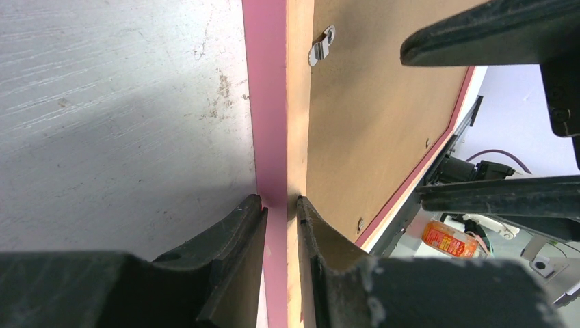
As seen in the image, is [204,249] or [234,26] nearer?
[204,249]

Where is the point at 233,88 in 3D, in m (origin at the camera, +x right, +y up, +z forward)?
(-0.021, 0.031, 0.114)

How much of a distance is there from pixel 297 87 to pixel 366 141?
11.6 cm

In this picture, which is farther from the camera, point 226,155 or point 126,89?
point 226,155

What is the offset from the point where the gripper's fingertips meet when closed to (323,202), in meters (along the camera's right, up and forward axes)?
(0.028, -0.006, 0.045)

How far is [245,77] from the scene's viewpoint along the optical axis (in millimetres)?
117

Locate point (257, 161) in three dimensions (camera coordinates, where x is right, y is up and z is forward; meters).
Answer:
(-0.014, 0.003, 0.139)

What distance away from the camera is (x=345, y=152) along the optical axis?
7.60 inches

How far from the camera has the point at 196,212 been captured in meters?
0.12

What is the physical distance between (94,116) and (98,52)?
0.02 meters

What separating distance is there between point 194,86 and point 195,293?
0.238 feet

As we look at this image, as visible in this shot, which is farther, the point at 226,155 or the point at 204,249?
the point at 226,155

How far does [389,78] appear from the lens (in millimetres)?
209

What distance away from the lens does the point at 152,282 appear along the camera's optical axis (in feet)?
0.13

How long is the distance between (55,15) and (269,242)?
5.18 inches

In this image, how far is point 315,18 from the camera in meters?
0.12

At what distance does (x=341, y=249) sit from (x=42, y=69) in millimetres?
86

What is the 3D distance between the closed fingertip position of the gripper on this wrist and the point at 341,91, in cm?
6.8

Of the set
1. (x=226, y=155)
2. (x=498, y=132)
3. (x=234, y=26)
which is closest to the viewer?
(x=234, y=26)

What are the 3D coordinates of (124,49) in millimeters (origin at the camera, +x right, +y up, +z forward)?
(-45, 32, 80)

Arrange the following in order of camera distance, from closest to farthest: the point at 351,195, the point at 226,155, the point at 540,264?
the point at 226,155 < the point at 351,195 < the point at 540,264

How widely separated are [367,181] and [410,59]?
0.16m

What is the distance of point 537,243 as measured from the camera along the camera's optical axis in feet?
2.19

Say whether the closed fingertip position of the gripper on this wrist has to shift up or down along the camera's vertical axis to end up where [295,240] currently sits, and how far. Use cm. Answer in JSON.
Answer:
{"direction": "down", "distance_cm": 2.3}

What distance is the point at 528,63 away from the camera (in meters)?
0.13

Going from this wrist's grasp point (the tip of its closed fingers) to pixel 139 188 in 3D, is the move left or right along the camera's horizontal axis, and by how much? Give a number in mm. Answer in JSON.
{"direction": "left", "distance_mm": 45}

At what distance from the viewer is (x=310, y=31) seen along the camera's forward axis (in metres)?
0.11
